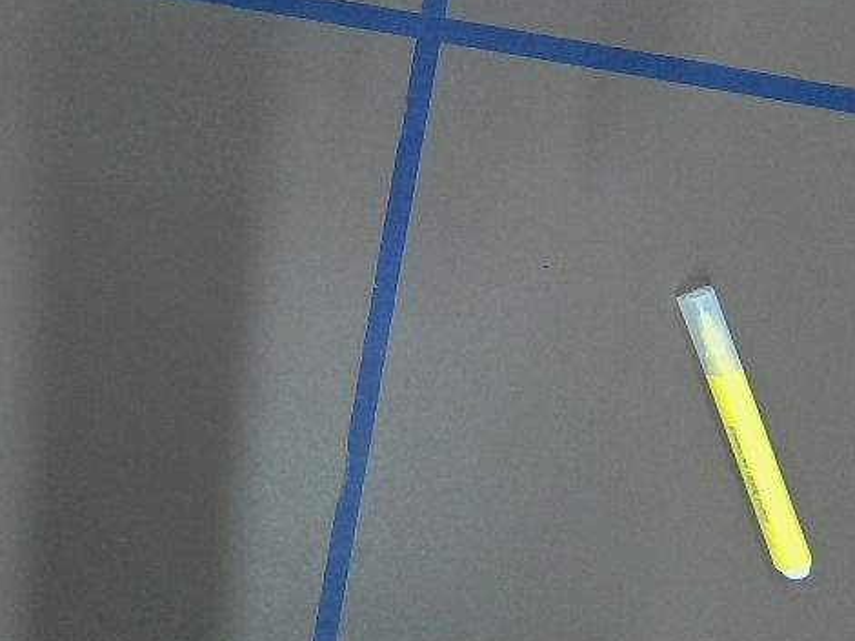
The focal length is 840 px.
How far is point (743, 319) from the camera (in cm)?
36.7
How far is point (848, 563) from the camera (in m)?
0.38
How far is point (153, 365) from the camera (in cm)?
36.2
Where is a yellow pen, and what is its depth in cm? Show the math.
Pixel: (744, 430)
Edge pixels: (694, 290), (799, 580)
Apparent size = sqrt((799 - 694)^2 + (580 - 290)^2) = 308 px
Real size ≈ 14.0 cm
Depth = focal length * real size / apparent size = 840 * 14.0 / 308 = 38.2 cm
